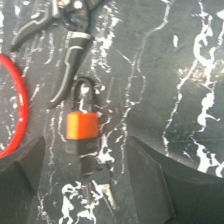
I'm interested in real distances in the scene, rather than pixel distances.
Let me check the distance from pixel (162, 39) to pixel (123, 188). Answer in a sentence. My estimate is 160 mm.
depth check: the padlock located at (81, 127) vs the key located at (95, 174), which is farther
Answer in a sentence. The key, it's more distant.
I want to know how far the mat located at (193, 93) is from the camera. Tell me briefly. 188 mm from the camera.
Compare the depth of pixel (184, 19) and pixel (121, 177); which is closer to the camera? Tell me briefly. Pixel (184, 19).
